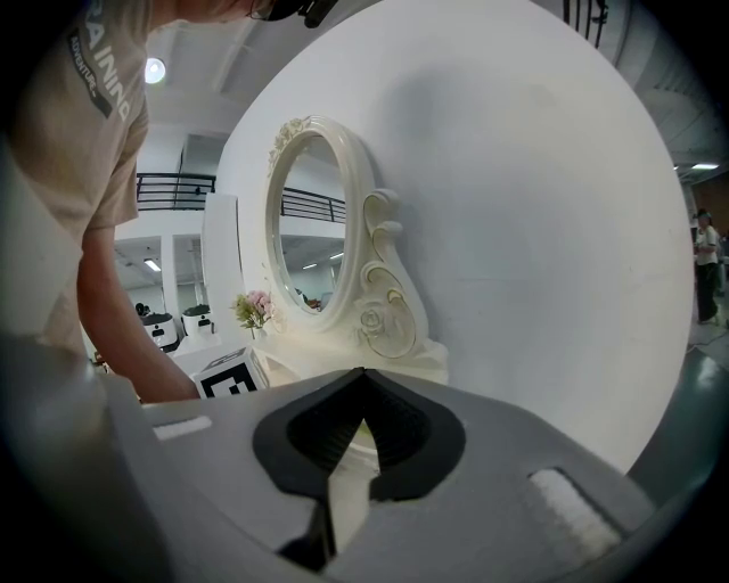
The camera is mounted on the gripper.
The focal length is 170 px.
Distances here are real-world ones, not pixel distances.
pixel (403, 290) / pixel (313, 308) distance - 367 mm
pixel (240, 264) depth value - 1122 mm
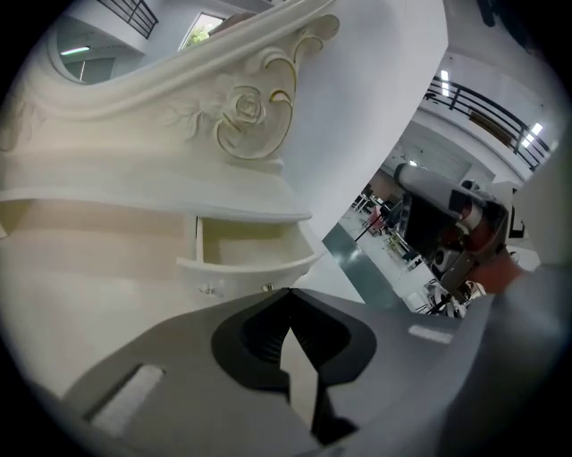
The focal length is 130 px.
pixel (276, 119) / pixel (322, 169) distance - 231 mm
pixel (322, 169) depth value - 386 mm
